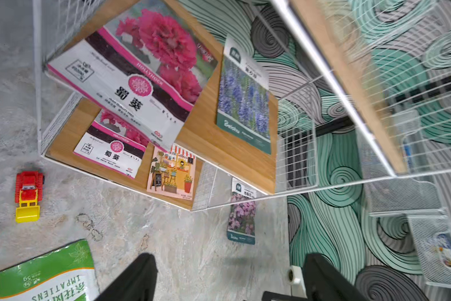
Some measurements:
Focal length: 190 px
If the hand keeps moving straight where it points, how far until the fingertips are level with the red-yellow toy vehicle at (30, 179)? Roughly is fine.
It's 181 mm.

Could you work out how far sideways the hand has to go to line up with the red-yellow toy vehicle at (30, 179)? Roughly is fine.
302 mm left or so.

